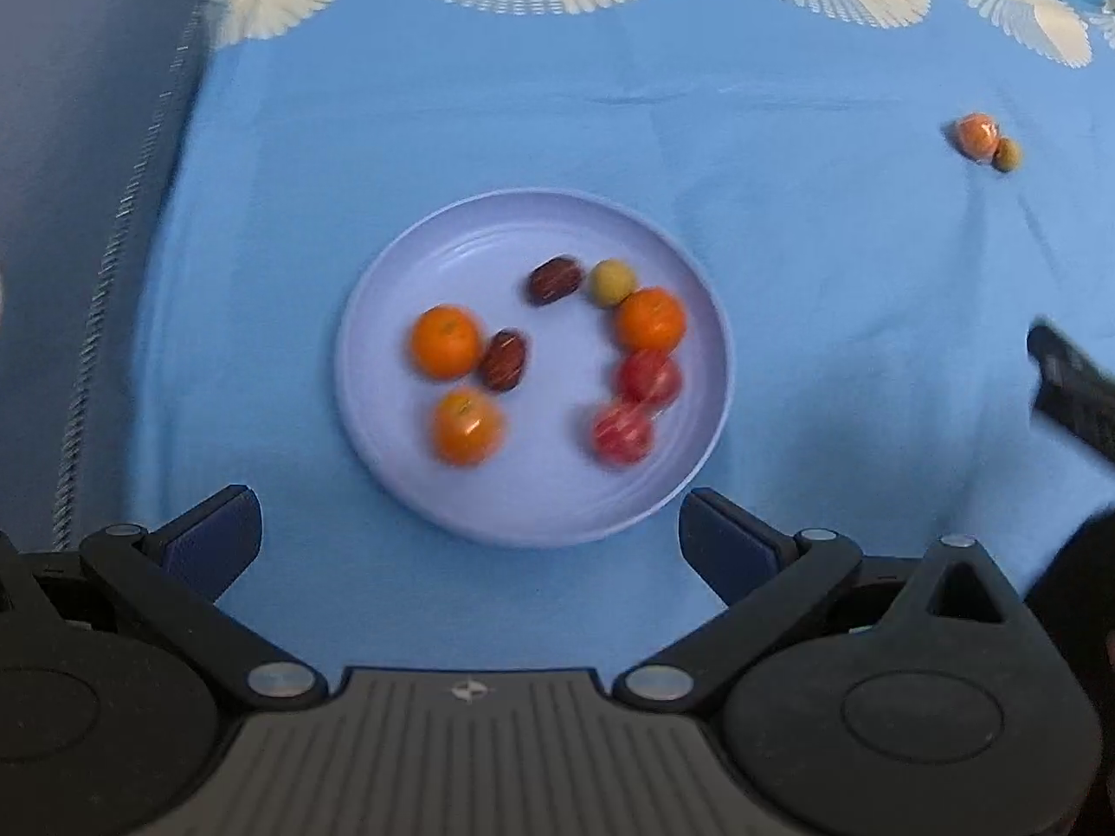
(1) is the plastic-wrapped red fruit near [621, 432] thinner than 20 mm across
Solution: no
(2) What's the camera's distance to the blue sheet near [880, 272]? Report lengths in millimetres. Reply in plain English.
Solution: Estimated at 360 mm.
